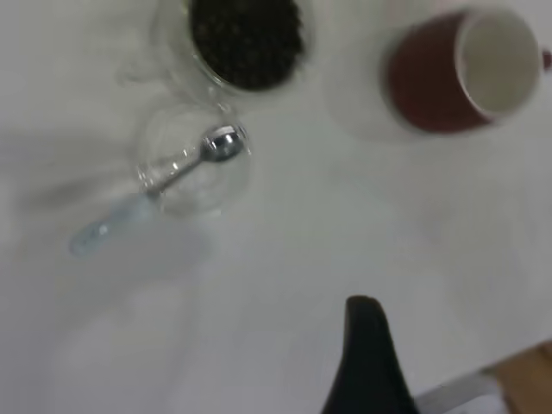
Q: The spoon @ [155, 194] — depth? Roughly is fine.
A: 0.39 m
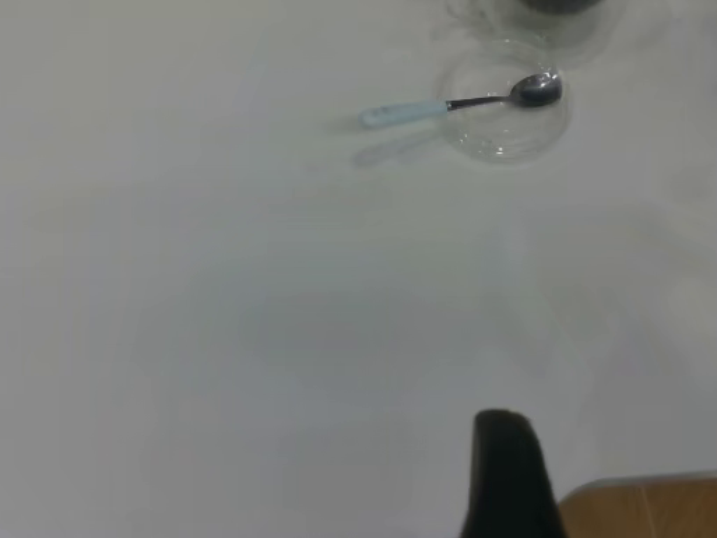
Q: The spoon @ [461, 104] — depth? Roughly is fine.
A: 0.56 m
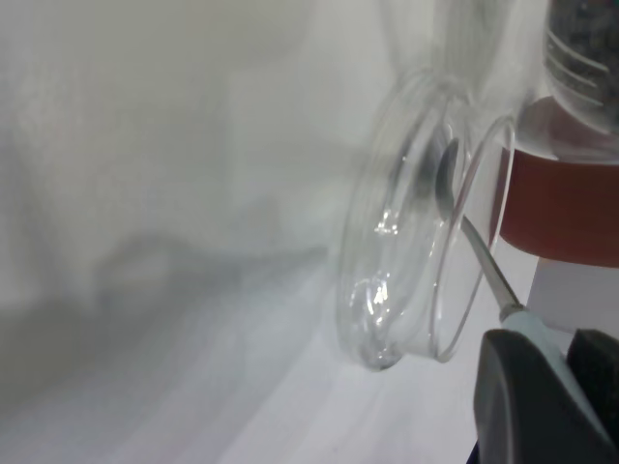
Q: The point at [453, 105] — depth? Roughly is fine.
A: 0.20 m
